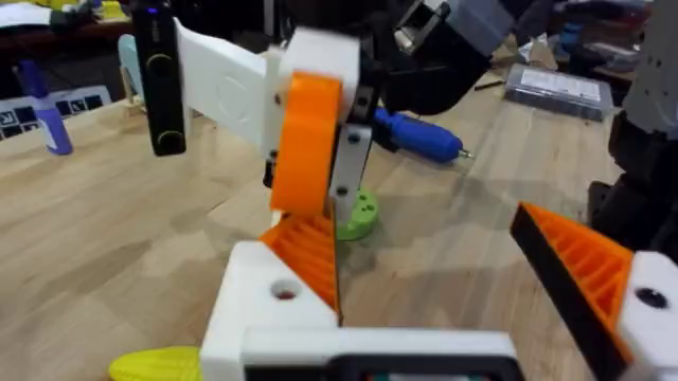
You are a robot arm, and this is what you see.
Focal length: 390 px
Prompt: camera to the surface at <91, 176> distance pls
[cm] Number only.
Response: 46.3

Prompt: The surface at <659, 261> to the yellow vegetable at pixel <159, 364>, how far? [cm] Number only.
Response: 27.7

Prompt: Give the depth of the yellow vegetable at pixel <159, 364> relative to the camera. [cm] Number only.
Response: 25.9

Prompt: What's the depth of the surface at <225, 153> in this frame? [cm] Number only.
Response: 53.1

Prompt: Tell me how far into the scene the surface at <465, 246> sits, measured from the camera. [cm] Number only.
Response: 42.4

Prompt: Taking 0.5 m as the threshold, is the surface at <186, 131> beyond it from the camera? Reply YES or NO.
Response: NO

